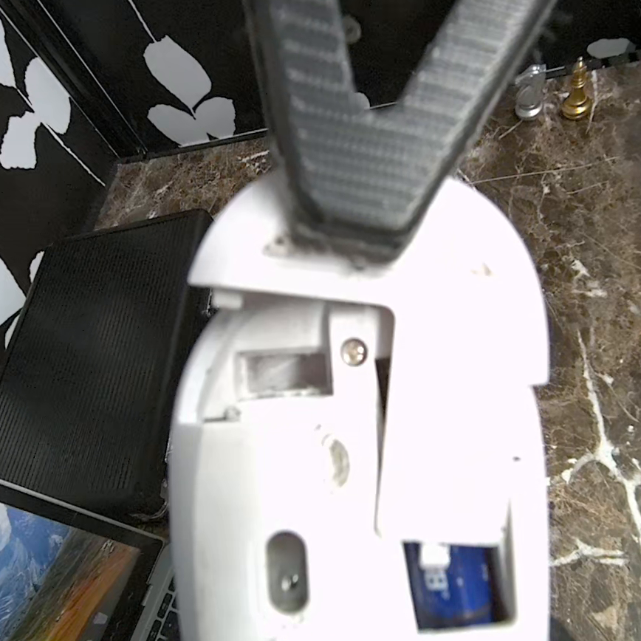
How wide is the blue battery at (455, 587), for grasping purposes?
1.2 cm.
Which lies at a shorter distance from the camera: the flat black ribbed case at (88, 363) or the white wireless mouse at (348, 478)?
The white wireless mouse.
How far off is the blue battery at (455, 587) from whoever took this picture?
7.2 cm.
